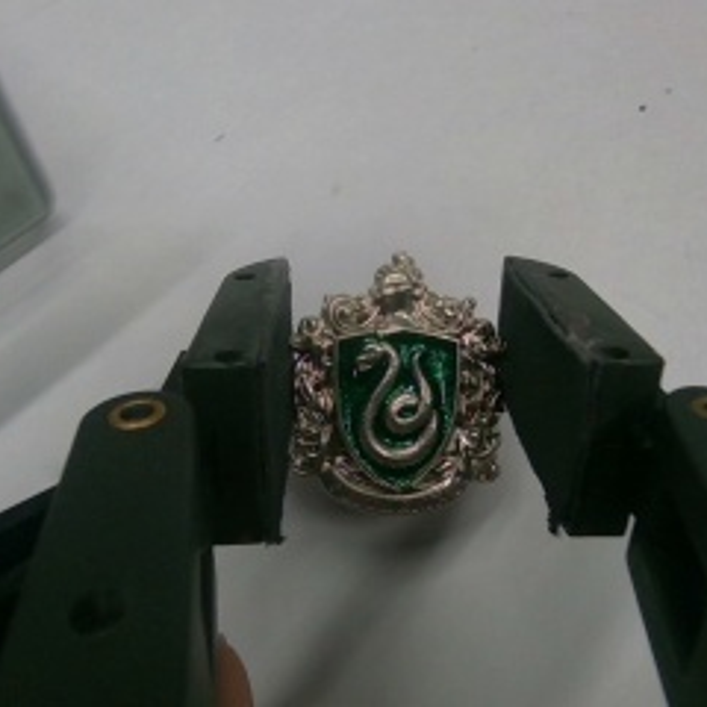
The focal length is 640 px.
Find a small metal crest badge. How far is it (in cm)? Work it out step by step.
Pixel: (399, 349)
Edges: (397, 254), (397, 511)
Apparent span = 511 - 254 = 257 px
True span ≈ 3.9 cm
Distance = focal length · true span / apparent span = 640 · 3.9 / 257 = 9.7 cm
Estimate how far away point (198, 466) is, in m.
0.067
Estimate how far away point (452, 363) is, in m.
0.092
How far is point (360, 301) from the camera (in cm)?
9.6
